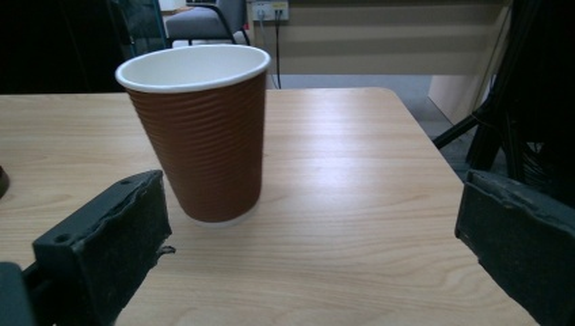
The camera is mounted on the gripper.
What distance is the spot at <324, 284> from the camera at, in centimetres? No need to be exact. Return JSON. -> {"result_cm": 17}
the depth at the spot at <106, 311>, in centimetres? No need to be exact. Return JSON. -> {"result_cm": 6}
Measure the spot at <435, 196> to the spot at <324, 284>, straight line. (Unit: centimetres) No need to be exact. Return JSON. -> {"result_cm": 12}
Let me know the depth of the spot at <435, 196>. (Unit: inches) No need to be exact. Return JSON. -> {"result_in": 9}
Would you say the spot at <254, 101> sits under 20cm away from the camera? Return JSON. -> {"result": true}
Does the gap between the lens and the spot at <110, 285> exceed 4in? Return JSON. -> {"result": false}
